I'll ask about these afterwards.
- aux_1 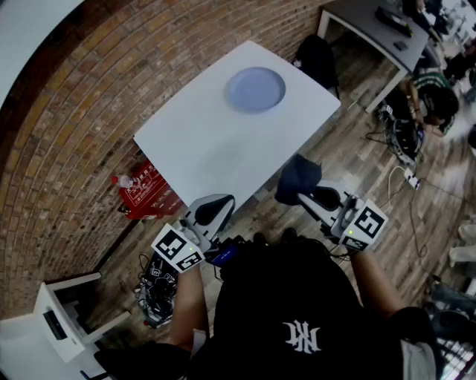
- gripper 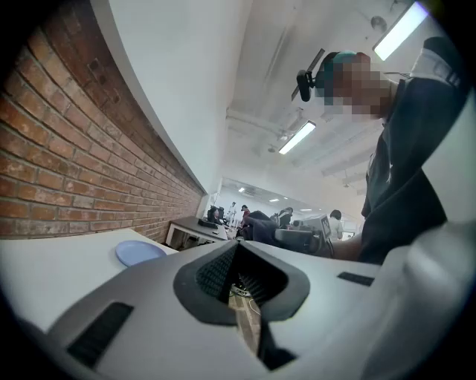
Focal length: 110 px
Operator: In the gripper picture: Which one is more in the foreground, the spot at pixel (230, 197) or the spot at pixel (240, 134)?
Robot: spot at pixel (240, 134)
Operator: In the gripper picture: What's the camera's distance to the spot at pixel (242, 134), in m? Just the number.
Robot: 2.95
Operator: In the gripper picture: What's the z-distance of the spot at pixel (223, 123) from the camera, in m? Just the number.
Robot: 2.08
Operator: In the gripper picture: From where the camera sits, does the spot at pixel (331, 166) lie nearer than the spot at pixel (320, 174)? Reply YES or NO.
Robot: YES
